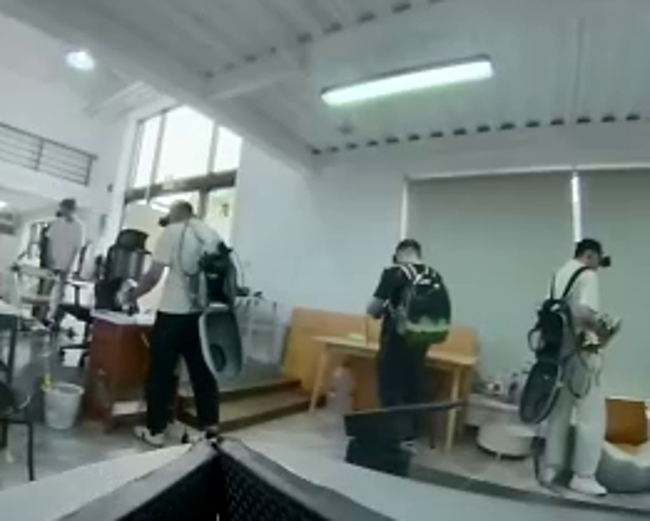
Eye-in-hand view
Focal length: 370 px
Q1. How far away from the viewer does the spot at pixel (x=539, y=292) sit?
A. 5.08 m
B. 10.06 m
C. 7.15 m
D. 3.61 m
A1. D. 3.61 m

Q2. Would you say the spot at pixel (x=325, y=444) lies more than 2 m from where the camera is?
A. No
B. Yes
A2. B. Yes

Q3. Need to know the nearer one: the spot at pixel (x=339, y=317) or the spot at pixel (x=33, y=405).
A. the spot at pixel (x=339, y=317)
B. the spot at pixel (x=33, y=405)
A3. B. the spot at pixel (x=33, y=405)

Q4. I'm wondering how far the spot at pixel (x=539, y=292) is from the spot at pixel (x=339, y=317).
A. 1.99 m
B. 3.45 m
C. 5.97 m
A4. A. 1.99 m

